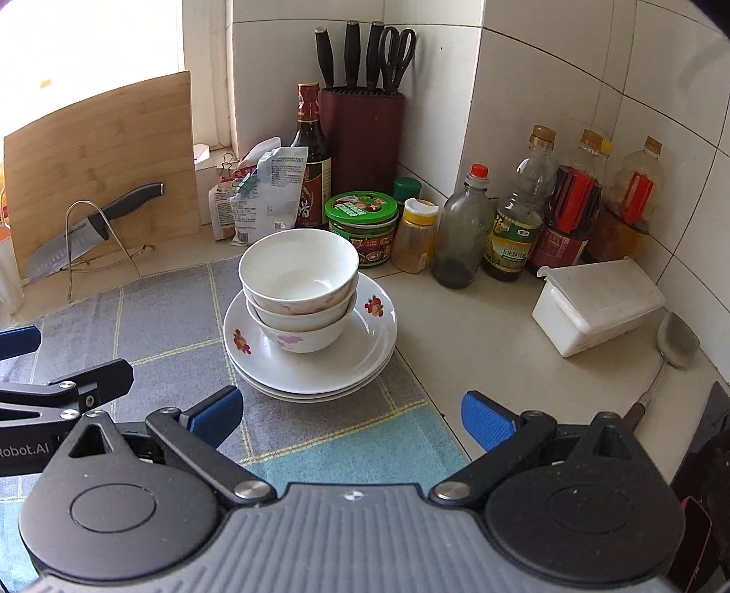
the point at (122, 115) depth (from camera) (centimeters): 34.0
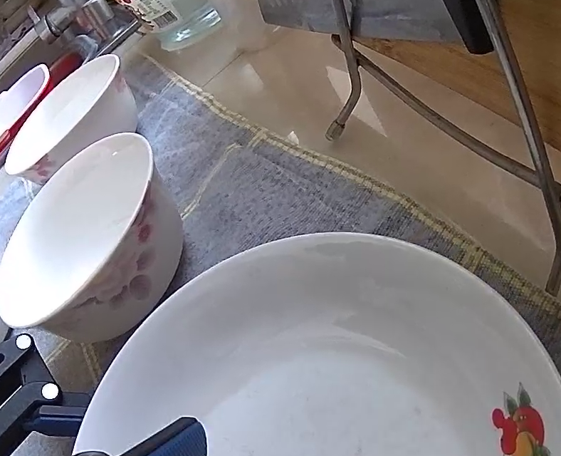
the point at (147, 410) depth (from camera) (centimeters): 17.2
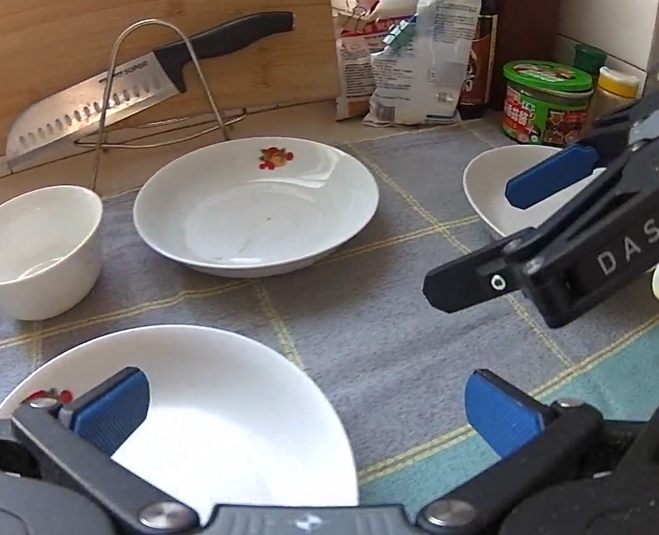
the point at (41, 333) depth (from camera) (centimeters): 28.0
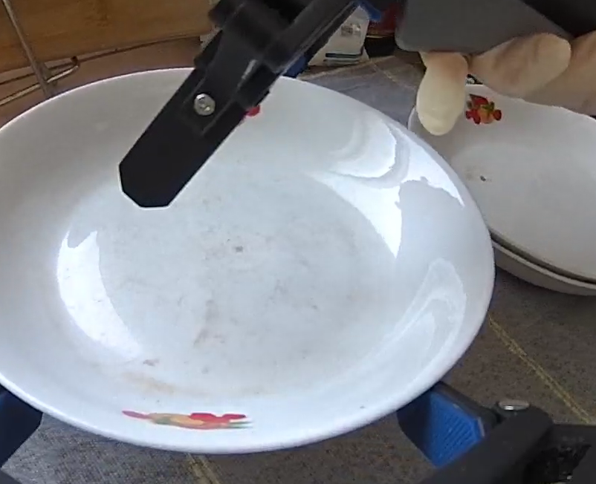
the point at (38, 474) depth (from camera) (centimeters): 16.8
